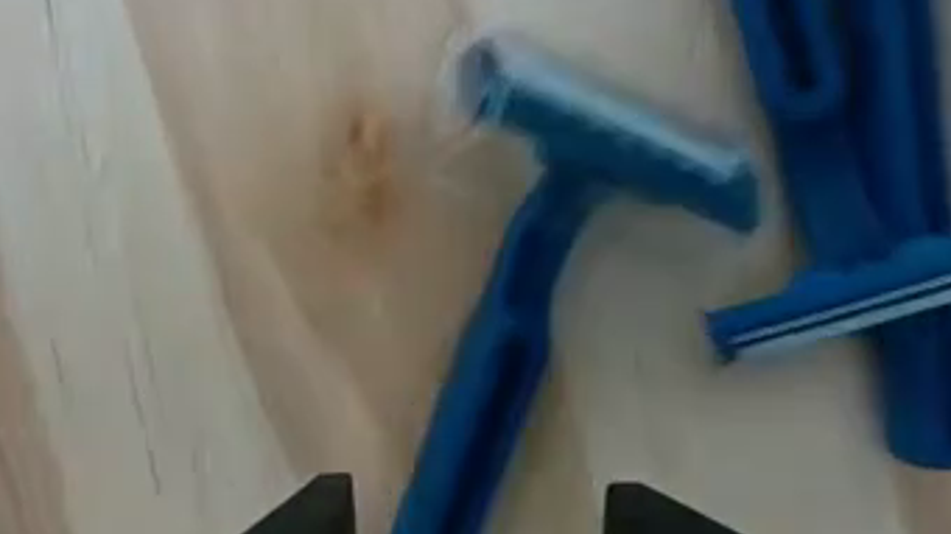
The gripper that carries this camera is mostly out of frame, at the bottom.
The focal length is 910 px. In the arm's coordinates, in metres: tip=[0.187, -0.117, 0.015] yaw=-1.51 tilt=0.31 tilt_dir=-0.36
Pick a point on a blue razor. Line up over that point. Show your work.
Blue razor: at (518, 292)
Going straight down, the gripper lands at: (466, 497)
Offset right in the picture ≈ 0.007 m
Offset up in the picture ≈ 0.027 m
Picture right, in the arm's axes = (cos(yaw), sin(yaw)) = (cos(-1.51), sin(-1.51)) = (0.061, -0.998)
Picture up, in the arm's axes = (-sin(yaw), cos(yaw)) = (0.998, 0.061)
Move = offset right × picture right + offset up × picture up = 0.007 × (0.061, -0.998) + 0.027 × (0.998, 0.061) = (0.027, -0.005) m
Target = tip + move = (0.187, -0.117) + (0.027, -0.005) = (0.214, -0.122) m
Length of the move = √(0.027² + (-0.005)²) = 0.027 m
Lined up before the move (within 0.02 m)? 0.027 ≥ 0.02, so no
